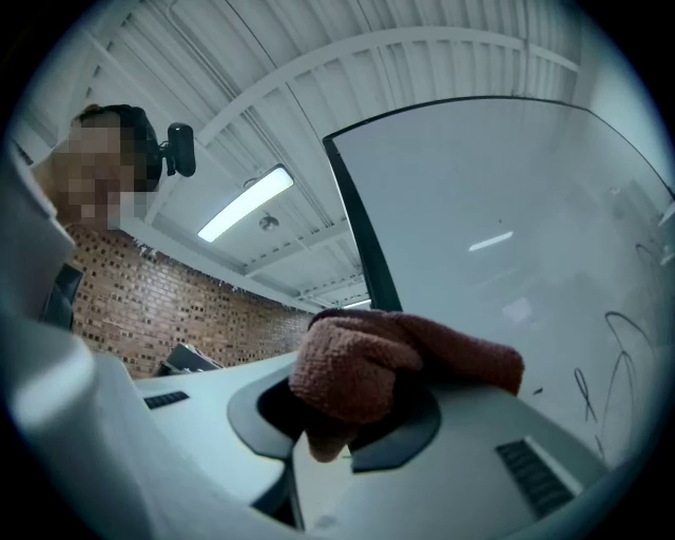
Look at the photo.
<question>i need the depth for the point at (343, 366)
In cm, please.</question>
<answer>About 8.4 cm from the camera.</answer>
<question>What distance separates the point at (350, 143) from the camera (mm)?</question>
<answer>About 245 mm.</answer>
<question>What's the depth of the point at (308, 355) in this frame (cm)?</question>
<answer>8.7 cm.</answer>
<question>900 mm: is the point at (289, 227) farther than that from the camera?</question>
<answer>Yep</answer>
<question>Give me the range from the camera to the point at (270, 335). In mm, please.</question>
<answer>The point at (270, 335) sits about 2562 mm away.</answer>
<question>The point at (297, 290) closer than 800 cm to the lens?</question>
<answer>Yep</answer>
